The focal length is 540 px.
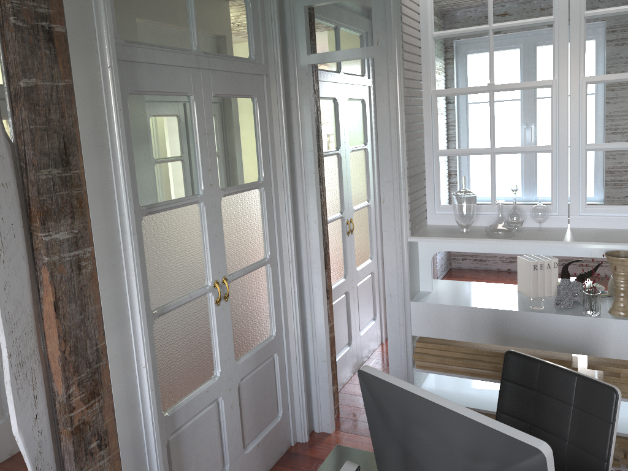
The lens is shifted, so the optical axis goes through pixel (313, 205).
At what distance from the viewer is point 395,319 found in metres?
2.92

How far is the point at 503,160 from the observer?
2.89 metres

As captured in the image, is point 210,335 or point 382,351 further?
point 382,351

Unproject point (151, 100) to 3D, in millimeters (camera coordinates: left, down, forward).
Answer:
(636, -407, 2120)

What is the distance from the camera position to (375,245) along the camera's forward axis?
4.35 metres

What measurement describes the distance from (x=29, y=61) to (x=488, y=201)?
2.28 m

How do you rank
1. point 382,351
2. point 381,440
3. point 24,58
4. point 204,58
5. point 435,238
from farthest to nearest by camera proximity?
point 382,351 > point 435,238 > point 204,58 > point 24,58 > point 381,440

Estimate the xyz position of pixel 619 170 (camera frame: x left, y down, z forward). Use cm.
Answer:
(-150, -17, 266)

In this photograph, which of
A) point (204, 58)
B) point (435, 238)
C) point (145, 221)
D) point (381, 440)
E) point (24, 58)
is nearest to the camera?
point (381, 440)

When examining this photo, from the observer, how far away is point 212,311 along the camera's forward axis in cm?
247

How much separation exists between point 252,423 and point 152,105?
1669 mm

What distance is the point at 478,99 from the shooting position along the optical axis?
290 centimetres

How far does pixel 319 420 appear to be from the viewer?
127 inches

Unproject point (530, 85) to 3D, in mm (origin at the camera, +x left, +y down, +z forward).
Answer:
(-1095, -606, 2752)

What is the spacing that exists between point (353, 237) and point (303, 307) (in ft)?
3.06

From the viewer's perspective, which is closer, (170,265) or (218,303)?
(170,265)

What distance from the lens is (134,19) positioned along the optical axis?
2.04 metres

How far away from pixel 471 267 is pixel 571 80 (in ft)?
13.5

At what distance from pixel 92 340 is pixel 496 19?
2.40 m

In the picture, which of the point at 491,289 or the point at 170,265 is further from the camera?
the point at 491,289

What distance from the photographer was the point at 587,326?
250 cm

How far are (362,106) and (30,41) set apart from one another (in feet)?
9.20

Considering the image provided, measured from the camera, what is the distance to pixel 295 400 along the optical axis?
312cm
